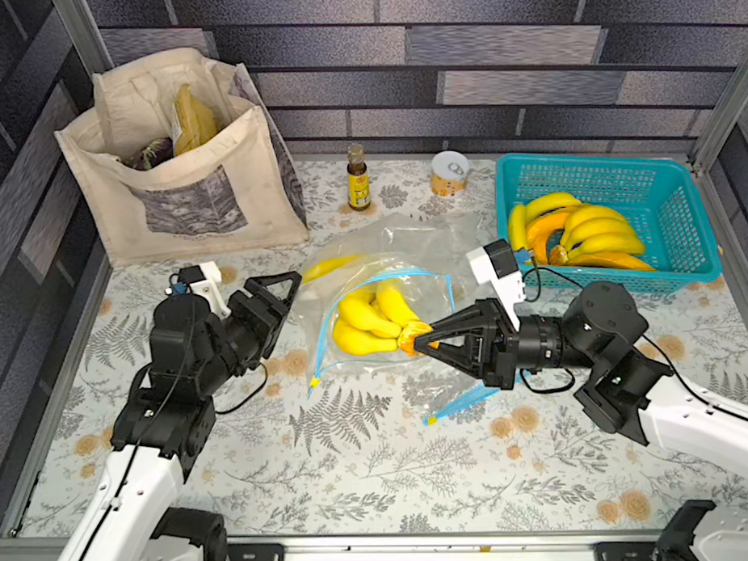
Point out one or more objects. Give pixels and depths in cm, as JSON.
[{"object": "yellow item in tote", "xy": [199, 121], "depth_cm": 96.9}, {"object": "small yellow tin can", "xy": [448, 168], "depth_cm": 113.7}, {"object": "small brown sauce bottle", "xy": [359, 171], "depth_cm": 107.5}, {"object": "beige canvas tote bag", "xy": [177, 155], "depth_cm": 85.1}]
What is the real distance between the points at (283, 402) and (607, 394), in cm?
50.6
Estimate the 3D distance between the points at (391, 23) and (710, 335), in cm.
75.9
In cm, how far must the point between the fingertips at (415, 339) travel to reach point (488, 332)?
8.1
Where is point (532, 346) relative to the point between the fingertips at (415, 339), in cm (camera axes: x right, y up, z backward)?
12.4, -0.4, 1.8
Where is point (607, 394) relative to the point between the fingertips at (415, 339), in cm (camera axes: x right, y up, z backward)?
19.7, -4.8, 3.9
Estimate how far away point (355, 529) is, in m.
0.796
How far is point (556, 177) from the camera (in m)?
1.230
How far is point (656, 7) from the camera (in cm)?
102.1
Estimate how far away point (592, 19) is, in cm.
104.2
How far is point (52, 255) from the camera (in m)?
0.953
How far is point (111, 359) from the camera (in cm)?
95.0
